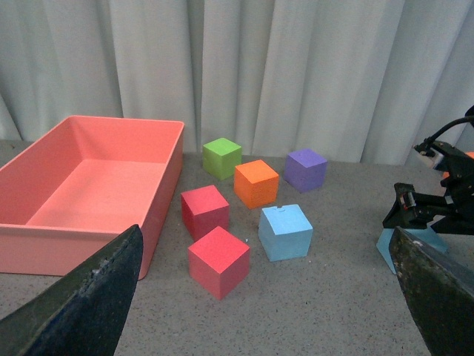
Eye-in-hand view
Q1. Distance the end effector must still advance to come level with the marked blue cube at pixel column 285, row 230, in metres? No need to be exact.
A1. 0.25 m.

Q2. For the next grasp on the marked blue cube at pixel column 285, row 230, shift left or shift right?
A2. Right.

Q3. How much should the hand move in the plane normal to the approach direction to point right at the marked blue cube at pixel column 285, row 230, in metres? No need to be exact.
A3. Right 0.06 m, down 0.20 m.

